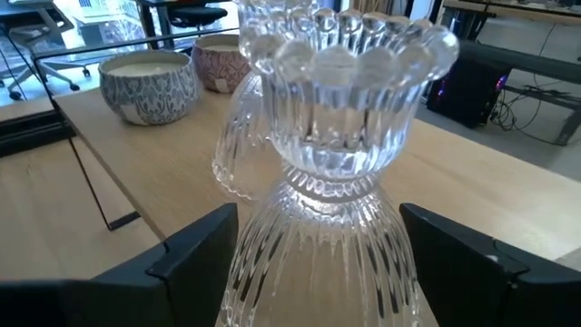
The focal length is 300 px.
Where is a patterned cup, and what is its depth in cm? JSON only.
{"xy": [150, 92], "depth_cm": 18.7}
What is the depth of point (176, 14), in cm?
239.9
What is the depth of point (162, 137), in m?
0.194
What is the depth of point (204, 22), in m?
2.666
